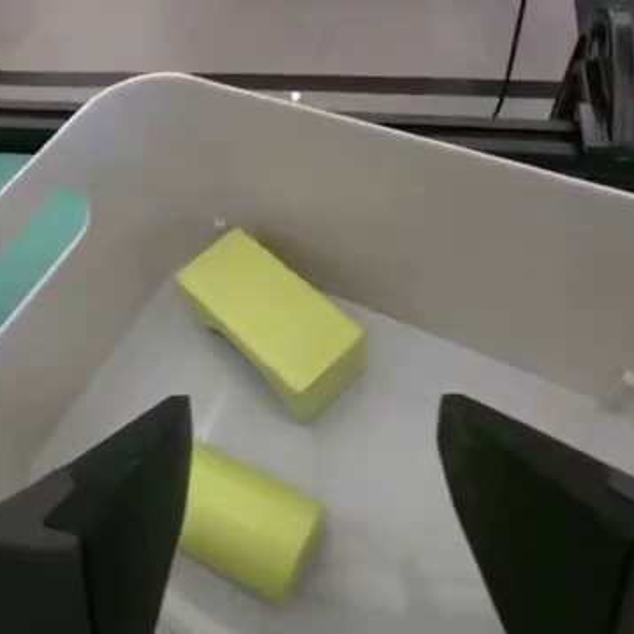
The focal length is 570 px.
claw tip to the bar at (270, 321) distance ... 7.0 cm
the bin at (221, 159) lateral offset ... Left 2.2 cm
the bin at (221, 159) distance along gripper axis ... 9.1 cm
gripper line to the bin at (221, 159), vertical (wrist cam) ... Up 4.0 cm
